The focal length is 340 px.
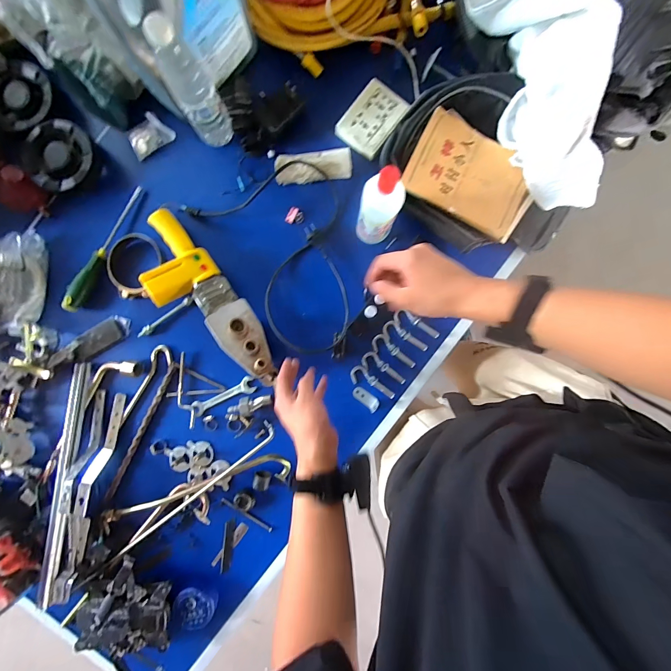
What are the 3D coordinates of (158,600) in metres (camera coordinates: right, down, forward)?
(-0.308, 0.461, 0.587)

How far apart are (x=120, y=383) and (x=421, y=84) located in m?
0.77

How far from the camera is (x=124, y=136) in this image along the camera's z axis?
62.2cm

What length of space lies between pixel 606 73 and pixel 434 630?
706 millimetres

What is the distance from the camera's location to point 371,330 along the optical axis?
0.61 meters

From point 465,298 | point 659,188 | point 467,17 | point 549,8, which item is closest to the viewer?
point 465,298

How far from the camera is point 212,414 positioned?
24.69 inches

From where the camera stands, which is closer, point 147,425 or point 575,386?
point 575,386

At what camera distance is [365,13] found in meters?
0.56

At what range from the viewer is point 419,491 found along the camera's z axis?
14.94 inches

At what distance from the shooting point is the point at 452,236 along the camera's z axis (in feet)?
1.90

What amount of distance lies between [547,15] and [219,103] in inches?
20.29

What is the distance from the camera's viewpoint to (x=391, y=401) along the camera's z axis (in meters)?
0.62

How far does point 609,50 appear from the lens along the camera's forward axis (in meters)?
0.46

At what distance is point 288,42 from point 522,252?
56.0 centimetres

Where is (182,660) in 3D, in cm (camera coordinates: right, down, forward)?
(-28.0, 59.7, 61.8)

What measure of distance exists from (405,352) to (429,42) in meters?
0.56

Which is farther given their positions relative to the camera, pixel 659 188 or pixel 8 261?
pixel 659 188

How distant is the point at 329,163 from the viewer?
1.931 feet

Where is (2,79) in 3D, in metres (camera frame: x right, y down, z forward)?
(-0.595, -0.456, 0.602)

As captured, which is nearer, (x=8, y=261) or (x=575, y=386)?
(x=575, y=386)

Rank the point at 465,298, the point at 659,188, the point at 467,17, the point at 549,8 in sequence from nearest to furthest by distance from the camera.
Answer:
1. the point at 465,298
2. the point at 549,8
3. the point at 467,17
4. the point at 659,188

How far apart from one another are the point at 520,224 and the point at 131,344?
73.1 centimetres
